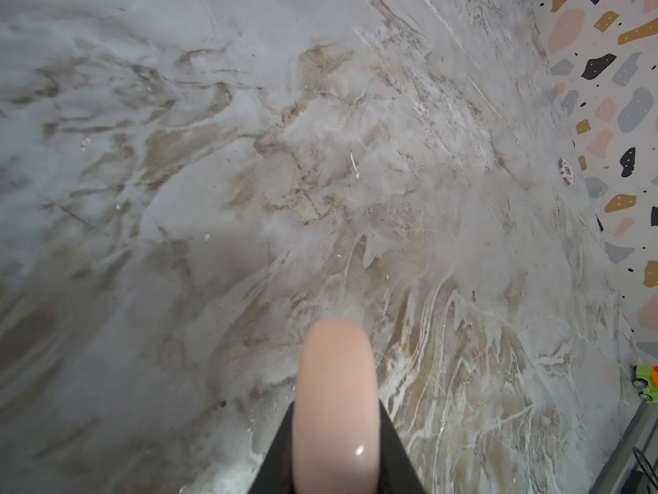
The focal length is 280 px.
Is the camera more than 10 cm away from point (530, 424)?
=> yes
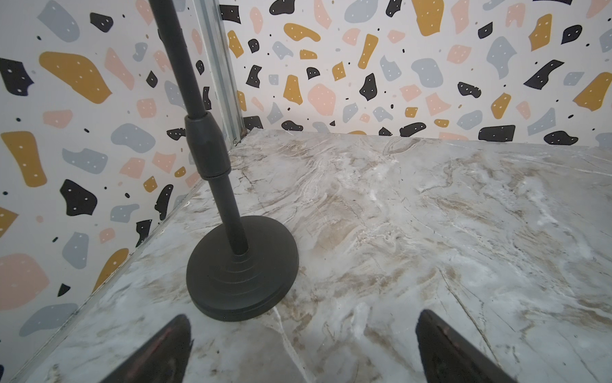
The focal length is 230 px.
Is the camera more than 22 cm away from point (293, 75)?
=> yes
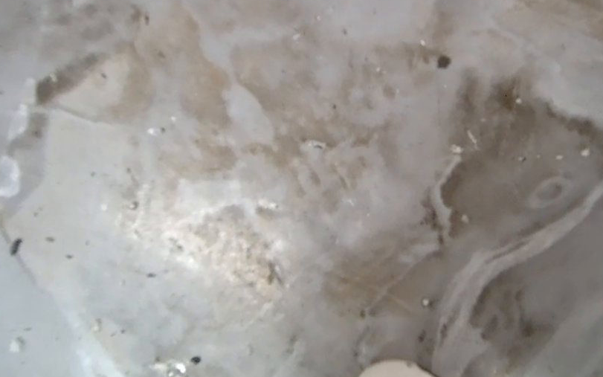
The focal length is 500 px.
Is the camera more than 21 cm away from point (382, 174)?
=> no
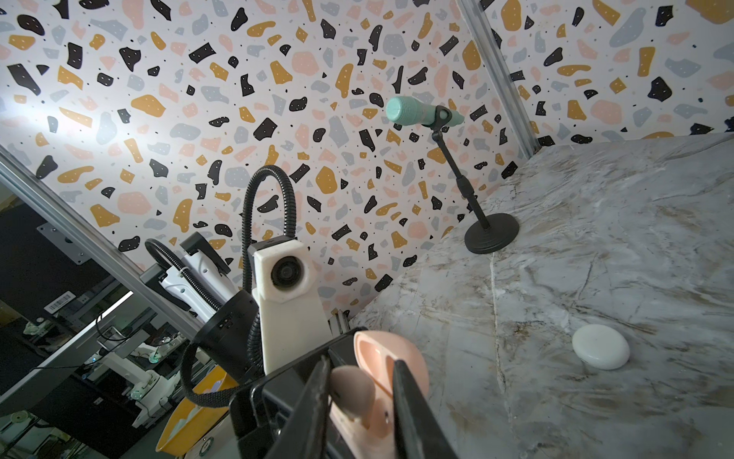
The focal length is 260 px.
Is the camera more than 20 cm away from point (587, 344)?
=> yes
